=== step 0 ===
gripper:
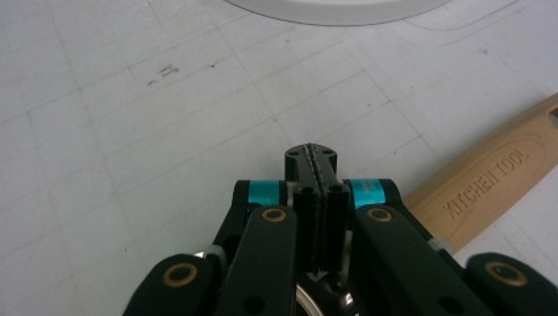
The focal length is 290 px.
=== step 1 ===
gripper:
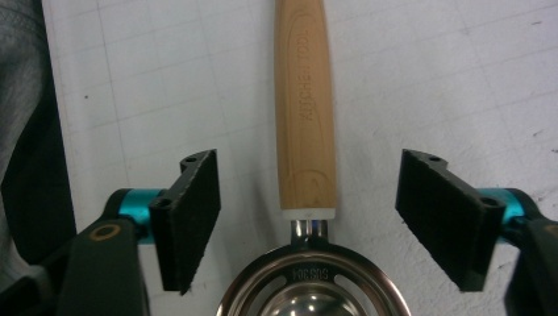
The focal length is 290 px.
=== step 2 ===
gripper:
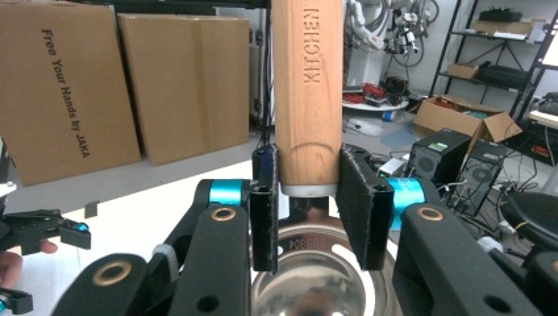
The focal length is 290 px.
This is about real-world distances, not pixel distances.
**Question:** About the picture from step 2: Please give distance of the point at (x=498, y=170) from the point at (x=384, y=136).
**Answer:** 111.5 cm

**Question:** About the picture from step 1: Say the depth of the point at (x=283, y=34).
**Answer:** 11.6 cm

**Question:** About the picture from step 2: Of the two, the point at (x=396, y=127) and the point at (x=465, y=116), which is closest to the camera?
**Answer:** the point at (x=465, y=116)

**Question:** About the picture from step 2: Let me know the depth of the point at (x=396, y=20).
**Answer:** 257.2 cm

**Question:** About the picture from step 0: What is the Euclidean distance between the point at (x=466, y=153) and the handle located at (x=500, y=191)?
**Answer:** 1.8 cm

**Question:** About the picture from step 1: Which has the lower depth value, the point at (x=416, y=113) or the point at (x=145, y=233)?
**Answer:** the point at (x=145, y=233)

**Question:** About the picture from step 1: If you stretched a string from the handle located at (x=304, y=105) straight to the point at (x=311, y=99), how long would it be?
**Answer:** 0.4 cm

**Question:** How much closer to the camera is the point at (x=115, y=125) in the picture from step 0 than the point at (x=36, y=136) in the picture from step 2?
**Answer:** 140.3 cm

